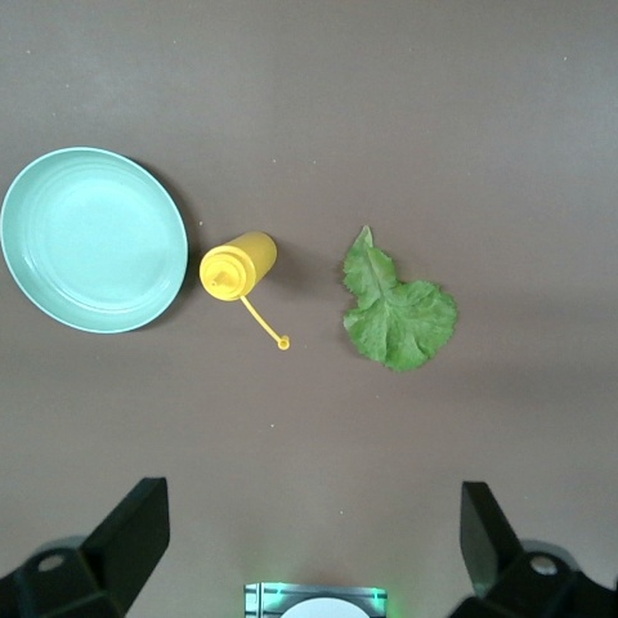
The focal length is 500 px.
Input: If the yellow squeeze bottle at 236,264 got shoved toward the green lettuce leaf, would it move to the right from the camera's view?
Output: yes
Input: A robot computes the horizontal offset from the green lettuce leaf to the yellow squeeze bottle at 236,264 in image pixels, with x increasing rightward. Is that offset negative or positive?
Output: negative
